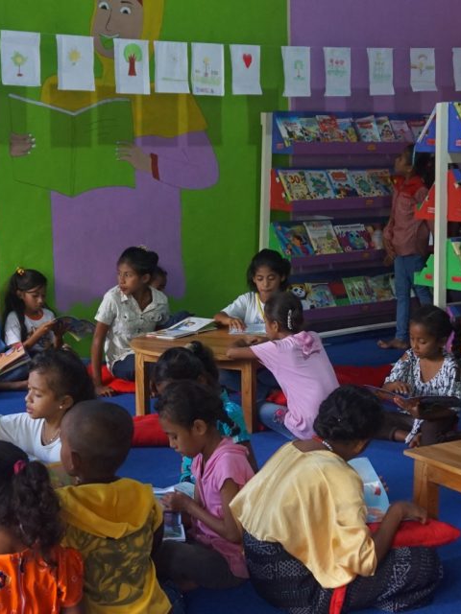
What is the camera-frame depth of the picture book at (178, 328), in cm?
560.9
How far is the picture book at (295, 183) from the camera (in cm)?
752.0
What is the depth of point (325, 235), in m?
7.664
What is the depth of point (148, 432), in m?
5.020
